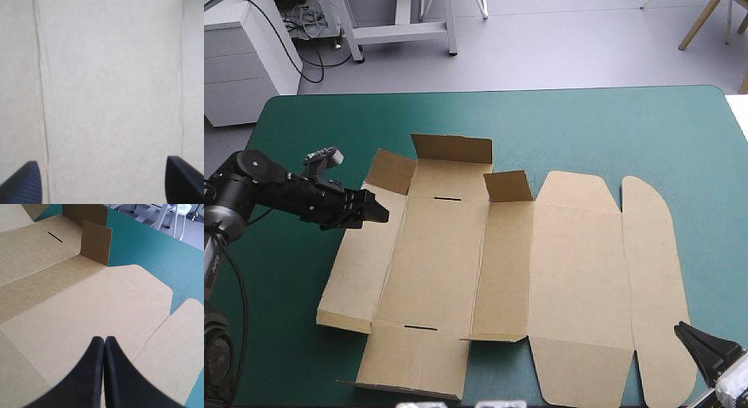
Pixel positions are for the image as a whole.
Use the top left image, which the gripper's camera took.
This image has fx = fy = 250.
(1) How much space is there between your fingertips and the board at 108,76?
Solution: About 0.167 metres straight-line.
